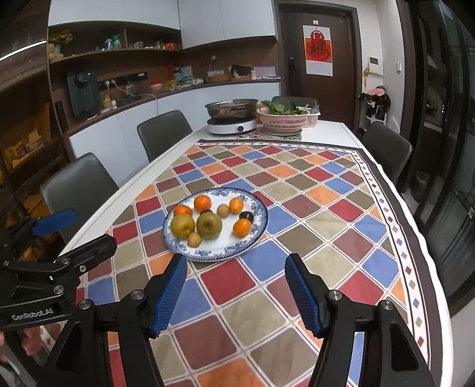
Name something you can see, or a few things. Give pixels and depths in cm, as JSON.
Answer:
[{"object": "multicoloured diamond-check tablecloth", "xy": [311, 227], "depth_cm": 36.1}]

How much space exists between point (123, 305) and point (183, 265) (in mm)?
53

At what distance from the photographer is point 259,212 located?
39.5 cm

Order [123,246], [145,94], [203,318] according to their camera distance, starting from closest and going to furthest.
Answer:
[203,318] → [123,246] → [145,94]

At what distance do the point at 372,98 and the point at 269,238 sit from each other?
2110 mm

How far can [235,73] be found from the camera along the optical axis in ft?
6.174

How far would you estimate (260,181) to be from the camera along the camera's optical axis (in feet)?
1.720

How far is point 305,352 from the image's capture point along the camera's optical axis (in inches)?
6.79

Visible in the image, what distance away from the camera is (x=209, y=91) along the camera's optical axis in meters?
1.907

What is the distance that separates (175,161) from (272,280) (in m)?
0.579

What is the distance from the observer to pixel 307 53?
69.38 inches

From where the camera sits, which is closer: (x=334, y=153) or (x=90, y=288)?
(x=90, y=288)

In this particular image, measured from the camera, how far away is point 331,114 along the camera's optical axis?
82.70 inches

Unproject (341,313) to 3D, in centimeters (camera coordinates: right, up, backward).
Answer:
(4.4, -5.0, -6.1)

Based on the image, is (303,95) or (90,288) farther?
(303,95)

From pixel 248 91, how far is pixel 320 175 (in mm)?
1655

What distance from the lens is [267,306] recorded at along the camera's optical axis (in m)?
0.239

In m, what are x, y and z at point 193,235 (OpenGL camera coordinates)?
(-0.080, -0.075, -0.340)
